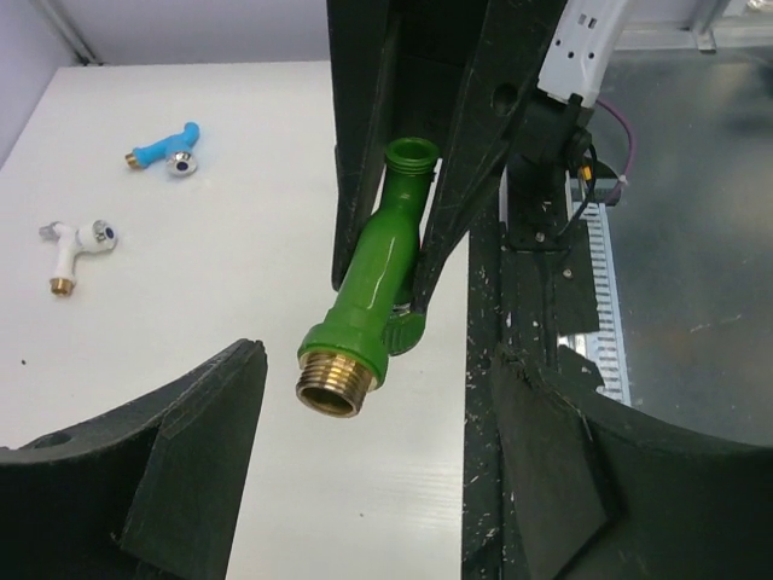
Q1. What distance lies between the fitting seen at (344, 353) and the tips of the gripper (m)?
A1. Looks like 0.020 m.

